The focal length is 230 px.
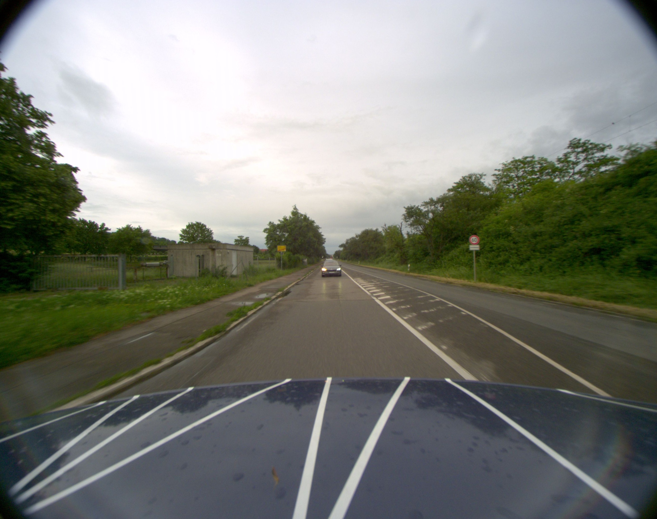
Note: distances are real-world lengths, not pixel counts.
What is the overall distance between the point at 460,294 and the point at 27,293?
2092 centimetres

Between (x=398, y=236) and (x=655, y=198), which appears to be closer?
(x=655, y=198)

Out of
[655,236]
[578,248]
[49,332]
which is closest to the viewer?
[49,332]

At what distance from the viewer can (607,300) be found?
8.21 metres

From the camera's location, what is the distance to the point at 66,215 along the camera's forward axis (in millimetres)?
12362

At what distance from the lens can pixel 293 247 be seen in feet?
121

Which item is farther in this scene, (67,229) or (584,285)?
(67,229)

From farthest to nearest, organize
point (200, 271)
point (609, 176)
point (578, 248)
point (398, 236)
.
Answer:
point (398, 236), point (200, 271), point (609, 176), point (578, 248)

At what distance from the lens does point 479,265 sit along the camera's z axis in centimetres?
1781

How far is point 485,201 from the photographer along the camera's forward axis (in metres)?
28.7

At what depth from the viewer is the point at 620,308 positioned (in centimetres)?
667

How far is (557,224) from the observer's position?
13.2 metres

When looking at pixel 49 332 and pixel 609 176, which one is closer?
pixel 49 332

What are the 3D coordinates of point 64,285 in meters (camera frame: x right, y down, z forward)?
(-13.32, 1.19, 11.58)

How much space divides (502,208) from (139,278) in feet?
113

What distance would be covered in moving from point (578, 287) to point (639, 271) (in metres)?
2.31

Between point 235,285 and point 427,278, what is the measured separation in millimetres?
14140

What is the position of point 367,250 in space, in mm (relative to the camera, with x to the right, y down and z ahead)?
(10718, -3349, 65628)

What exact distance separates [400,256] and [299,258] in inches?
760

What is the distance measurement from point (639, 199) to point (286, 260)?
28.2m

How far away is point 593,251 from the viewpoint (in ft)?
36.1

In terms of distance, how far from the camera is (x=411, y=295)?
9822mm

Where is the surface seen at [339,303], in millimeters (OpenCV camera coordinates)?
(348, 1576, 8817)
